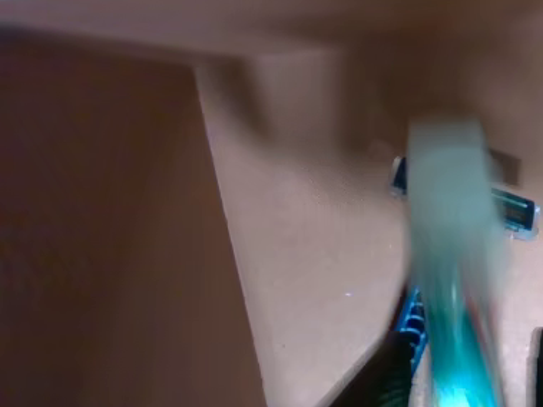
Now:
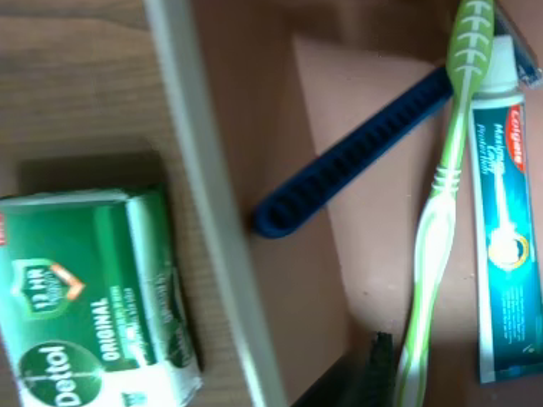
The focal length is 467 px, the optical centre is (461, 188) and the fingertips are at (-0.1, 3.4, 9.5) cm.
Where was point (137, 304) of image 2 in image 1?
out of view
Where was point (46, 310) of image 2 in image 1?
out of view
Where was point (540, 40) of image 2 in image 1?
[514, 109]
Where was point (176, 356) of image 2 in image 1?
out of view
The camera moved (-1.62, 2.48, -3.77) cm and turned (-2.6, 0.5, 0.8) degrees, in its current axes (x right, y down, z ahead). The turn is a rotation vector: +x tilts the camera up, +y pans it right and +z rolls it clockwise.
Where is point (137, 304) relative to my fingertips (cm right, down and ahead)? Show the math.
Same point in image 1: out of view, so can't triangulate
Depth ≈ 16.1 cm
Right of the camera ≈ -11.3 cm
Down from the camera ≈ 4.1 cm
Offset = (right, down, depth) - fingertips = (-11.3, 4.1, 16.1) - (-0.1, 3.4, 9.5) = (-11.2, 0.7, 6.6) cm
Between the fingers? no
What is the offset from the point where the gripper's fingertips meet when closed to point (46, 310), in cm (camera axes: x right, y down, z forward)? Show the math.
Same point in image 1: out of view, so can't triangulate
Depth ≈ 15.7 cm
Right of the camera = (x - centre x) · depth / focal length = (46 - 461) · 15.7 / 467 = -14.0 cm
Down from the camera = (y - centre y) · depth / focal length = (310 - 188) · 15.7 / 467 = 4.1 cm
Offset = (right, down, depth) - fingertips = (-14.0, 4.1, 15.7) - (-0.1, 3.4, 9.5) = (-13.9, 0.7, 6.2) cm
Between the fingers? no
